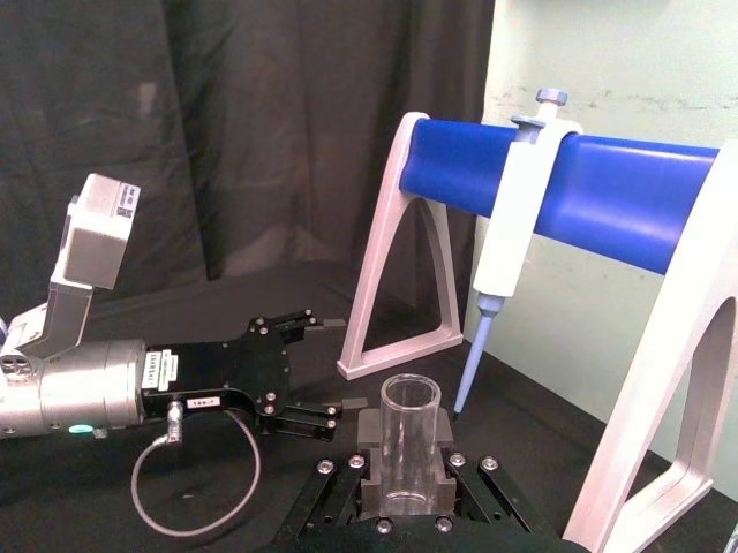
closer one? the surface at (519, 96) / the tube at (412, 421) the tube at (412, 421)
The surface at (679, 234) vs the surface at (389, 59): is the first one nearer the camera? yes
Compute the depth of the surface at (354, 538) in camera coordinates. Measure in centimetres. roughly 10.1cm
Do you think the surface at (128, 191) or the surface at (389, 365) is closer to the camera? the surface at (128, 191)
how far away is the surface at (611, 144) from the camera in this shot
Measure in centimetres. roughly 27.5cm
What is the direct line distance between the tube at (412, 421) and the surface at (389, 59)? Measure in centimetres. roughly 70.0cm
What distance separates the surface at (354, 538) from the surface at (389, 365)? Measure in centimetres. roughly 42.6cm
Let me check the distance from the surface at (519, 96) to the surface at (611, 144). Measure in centimetres. roughly 55.0cm
